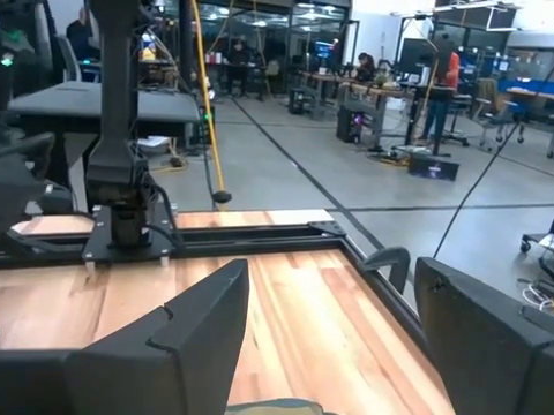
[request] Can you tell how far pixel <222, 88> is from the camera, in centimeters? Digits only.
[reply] 651.7
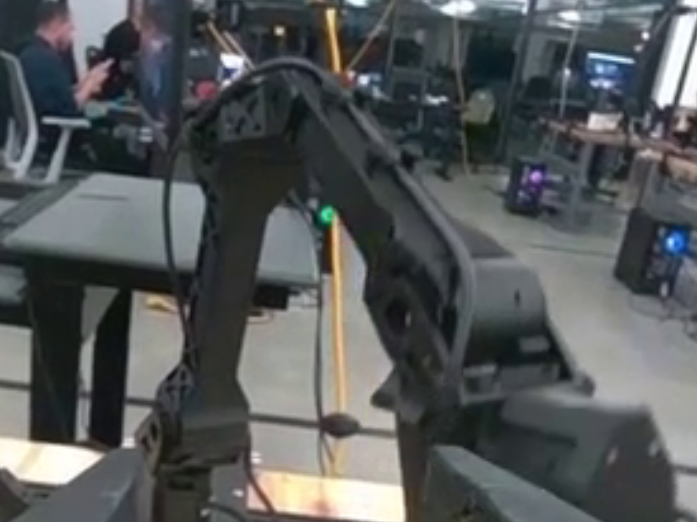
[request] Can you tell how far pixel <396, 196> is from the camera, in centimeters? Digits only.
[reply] 45.9
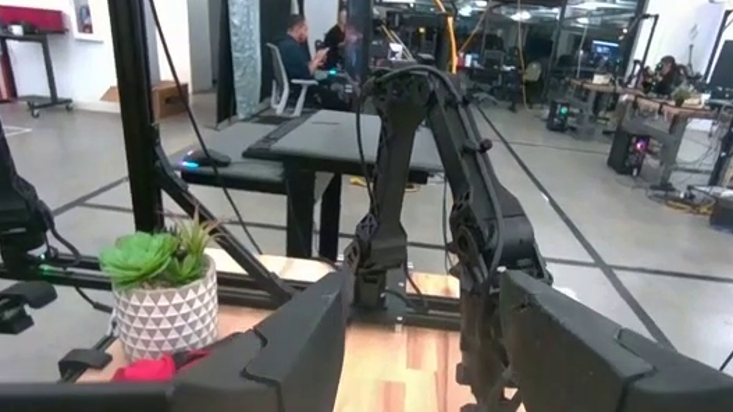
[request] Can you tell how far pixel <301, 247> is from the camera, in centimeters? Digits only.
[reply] 129.0
